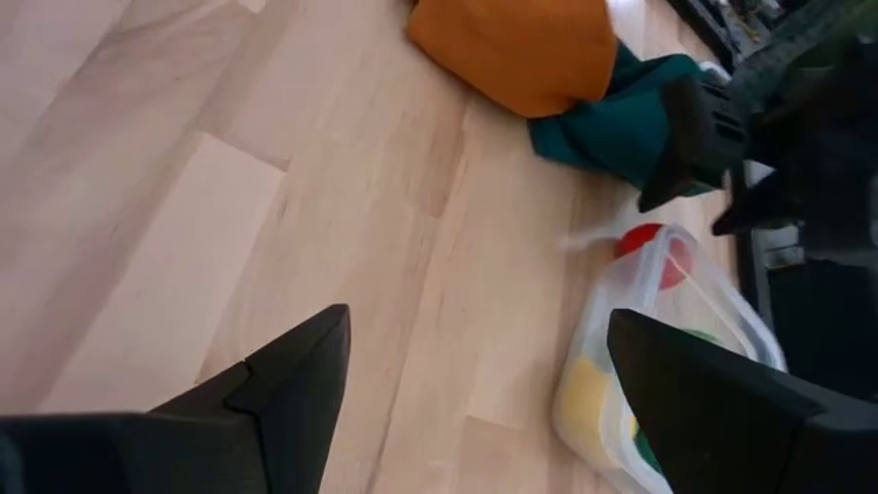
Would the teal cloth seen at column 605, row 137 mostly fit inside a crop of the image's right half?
Yes
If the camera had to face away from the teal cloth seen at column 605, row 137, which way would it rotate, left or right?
Left
